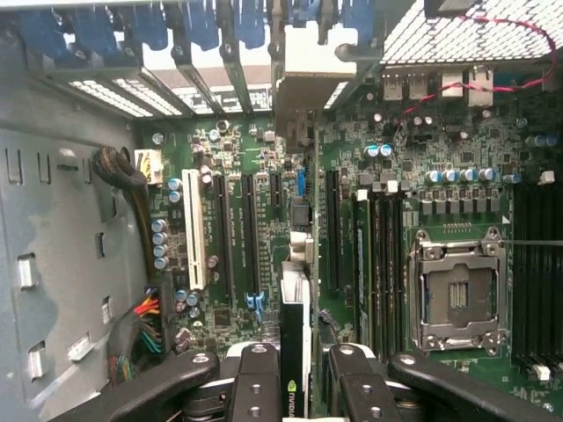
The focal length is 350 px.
Q1. What distance is there between the thin dark gpu card @ (296, 316) and the spot at (346, 282)?
A1. 15 centimetres

Q2. Figure out whether the thin dark gpu card @ (296, 316) or the spot at (553, 327) is nearer the camera.
A2. The thin dark gpu card @ (296, 316)

Q3. Say which is more distant from the camera: the spot at (346, 282) or the spot at (32, 152).
A3. The spot at (346, 282)

Q4. What's the camera depth reading for the spot at (62, 256)?
A4. 16 centimetres

Q5. does the camera sit more than 7 centimetres from the spot at (194, 51)
True or false?
A5. True

